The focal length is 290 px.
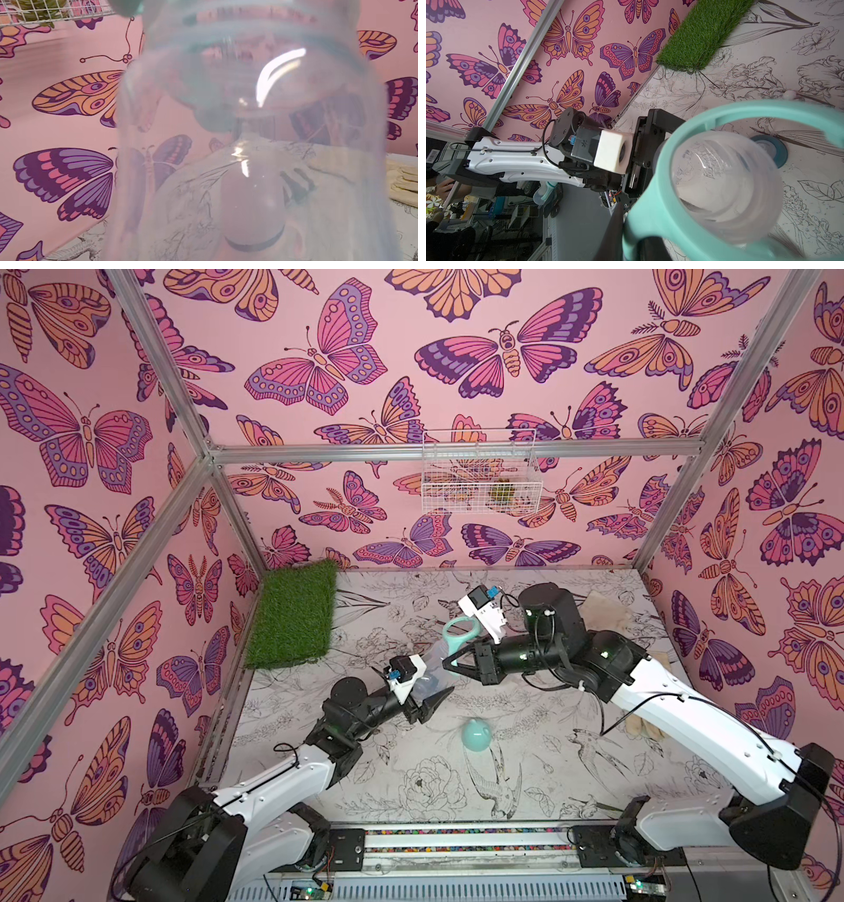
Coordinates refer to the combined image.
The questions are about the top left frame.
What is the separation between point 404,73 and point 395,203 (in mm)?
286

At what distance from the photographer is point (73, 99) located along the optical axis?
0.57 meters

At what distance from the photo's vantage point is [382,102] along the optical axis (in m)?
0.61

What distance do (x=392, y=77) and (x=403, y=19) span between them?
0.11 meters

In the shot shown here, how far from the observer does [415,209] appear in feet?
1.41

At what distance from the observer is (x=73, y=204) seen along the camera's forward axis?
573 mm

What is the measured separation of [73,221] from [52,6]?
0.34 m

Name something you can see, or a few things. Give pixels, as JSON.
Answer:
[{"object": "pink bottle", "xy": [256, 226]}, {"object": "clear bottle", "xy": [256, 132]}]

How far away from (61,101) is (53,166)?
10.6cm

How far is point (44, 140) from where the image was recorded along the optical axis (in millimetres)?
538

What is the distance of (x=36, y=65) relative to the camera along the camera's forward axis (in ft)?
1.74

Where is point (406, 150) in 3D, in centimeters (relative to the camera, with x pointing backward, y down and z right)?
(-62.4, 4.4, 46.7)

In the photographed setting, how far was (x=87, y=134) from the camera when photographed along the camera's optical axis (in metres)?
0.59

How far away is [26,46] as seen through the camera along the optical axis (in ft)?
1.71

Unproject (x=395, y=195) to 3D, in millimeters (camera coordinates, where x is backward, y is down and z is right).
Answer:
(-466, 109, 334)
